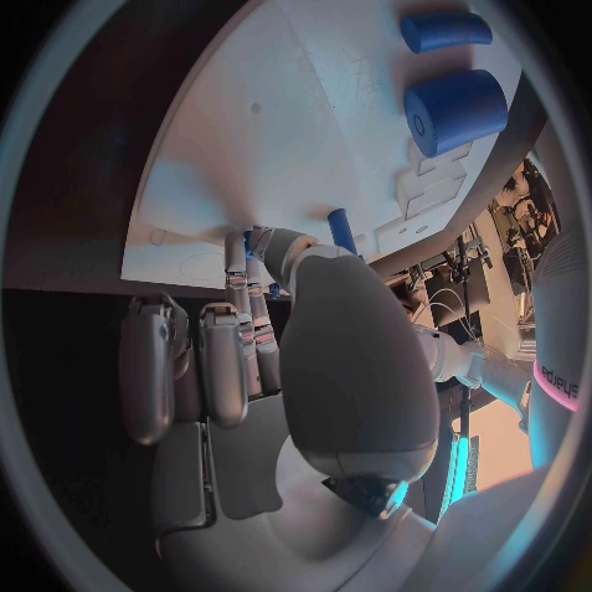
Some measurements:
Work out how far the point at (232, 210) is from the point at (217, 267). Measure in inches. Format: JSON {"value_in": 3.6}
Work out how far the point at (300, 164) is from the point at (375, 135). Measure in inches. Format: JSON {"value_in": 2.0}
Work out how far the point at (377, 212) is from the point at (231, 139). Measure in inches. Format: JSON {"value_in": 6.3}
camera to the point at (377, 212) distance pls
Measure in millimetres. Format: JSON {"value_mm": 167}
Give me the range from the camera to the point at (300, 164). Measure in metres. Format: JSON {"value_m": 0.092}
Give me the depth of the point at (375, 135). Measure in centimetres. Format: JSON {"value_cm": 8.1}
